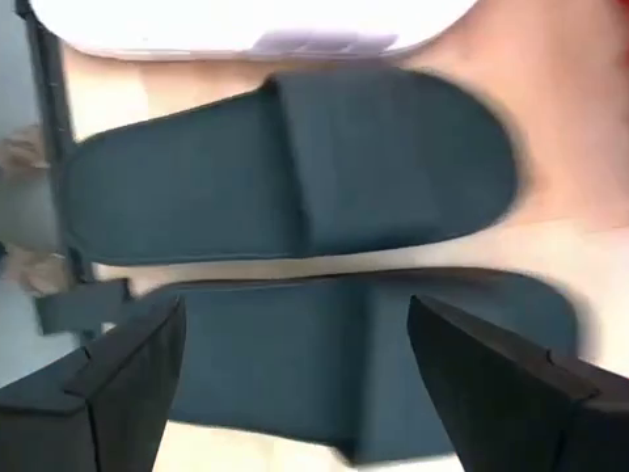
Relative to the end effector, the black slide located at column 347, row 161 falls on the right.
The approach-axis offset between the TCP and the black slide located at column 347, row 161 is 110 millimetres.
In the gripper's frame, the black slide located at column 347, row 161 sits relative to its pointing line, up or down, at 18 millimetres up.
